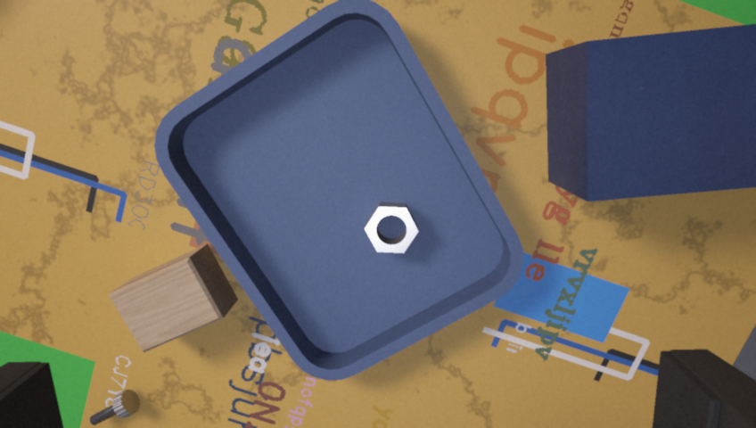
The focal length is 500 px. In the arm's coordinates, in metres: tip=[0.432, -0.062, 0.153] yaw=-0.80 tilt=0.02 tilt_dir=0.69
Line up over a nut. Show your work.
Nut: pixel (386, 242)
Going straight down, the gripper lands at: (374, 231)
Error right in the image ≈ 0.005 m
Error up in the image ≈ -0.005 m
Image right, in the arm's axes = (cos(yaw), sin(yaw)) = (cos(-0.80), sin(-0.80)) = (0.697, -0.717)
Image up, in the arm's axes = (-sin(yaw), cos(yaw)) = (0.717, 0.697)
Move = error right × image right + error up × image up = 0.005 × (0.697, -0.717) + (-0.005) × (0.717, 0.697) = (0.000, -0.007) m
Goal = tip + move = (0.432, -0.062) + (0.000, -0.007) = (0.432, -0.069) m
Length of the move = √(0.000² + (-0.007)²) = 0.007 m
Lined up to begin with (within 0.02 m)? 0.007 < 0.02, so yes
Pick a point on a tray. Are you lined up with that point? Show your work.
Tray: pixel (318, 182)
Going straight down, the gripper lands at: (374, 231)
Error right in the image ≈ -0.024 m
Error up in the image ≈ 0.020 m
Image right, in the arm's axes = (cos(yaw), sin(yaw)) = (cos(-0.80), sin(-0.80)) = (0.697, -0.717)
Image up, in the arm's axes = (-sin(yaw), cos(yaw)) = (0.717, 0.697)
Move = error right × image right + error up × image up = -0.024 × (0.697, -0.717) + 0.020 × (0.717, 0.697) = (-0.002, 0.031) m
Goal = tip + move = (0.432, -0.062) + (-0.002, 0.031) = (0.430, -0.031) m
Length of the move = √((-0.002)² + 0.031²) = 0.031 m
Lined up (within 0.02 m)? 0.031 ≥ 0.02, so no
